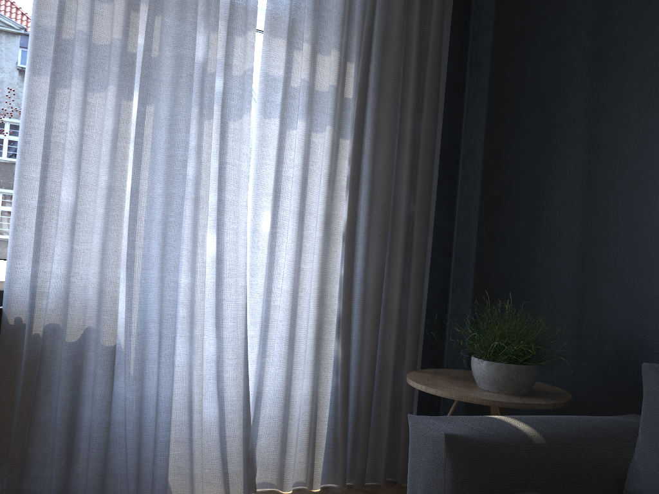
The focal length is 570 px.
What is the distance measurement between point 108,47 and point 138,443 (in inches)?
60.8

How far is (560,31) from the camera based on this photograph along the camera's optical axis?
2.47 m

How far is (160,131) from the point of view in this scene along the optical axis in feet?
7.58

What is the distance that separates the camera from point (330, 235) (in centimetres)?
256

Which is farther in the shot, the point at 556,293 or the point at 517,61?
the point at 517,61

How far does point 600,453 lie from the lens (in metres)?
1.62

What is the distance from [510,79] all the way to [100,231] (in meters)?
1.99

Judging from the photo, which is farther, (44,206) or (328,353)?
(328,353)

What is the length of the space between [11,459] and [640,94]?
265cm

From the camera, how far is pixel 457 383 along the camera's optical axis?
2105 millimetres

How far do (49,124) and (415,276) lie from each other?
5.50 feet

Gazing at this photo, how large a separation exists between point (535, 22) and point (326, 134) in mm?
1090

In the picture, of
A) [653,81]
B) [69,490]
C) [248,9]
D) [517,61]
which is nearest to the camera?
[653,81]

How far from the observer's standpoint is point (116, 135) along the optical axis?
87.1 inches

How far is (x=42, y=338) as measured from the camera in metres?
2.14

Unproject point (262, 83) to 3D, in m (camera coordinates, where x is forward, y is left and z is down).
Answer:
(2.48, 0.29, -0.75)

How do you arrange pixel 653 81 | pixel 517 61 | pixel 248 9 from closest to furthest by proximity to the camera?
pixel 653 81
pixel 248 9
pixel 517 61

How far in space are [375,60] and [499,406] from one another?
1.67m

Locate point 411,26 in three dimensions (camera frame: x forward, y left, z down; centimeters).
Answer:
(272, -39, -110)

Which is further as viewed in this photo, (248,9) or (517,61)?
(517,61)

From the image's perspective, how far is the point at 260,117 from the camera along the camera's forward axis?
247cm

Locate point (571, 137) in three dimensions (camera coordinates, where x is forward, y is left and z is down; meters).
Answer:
(2.36, -1.00, -0.49)

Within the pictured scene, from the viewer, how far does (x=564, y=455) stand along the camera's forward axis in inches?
62.0
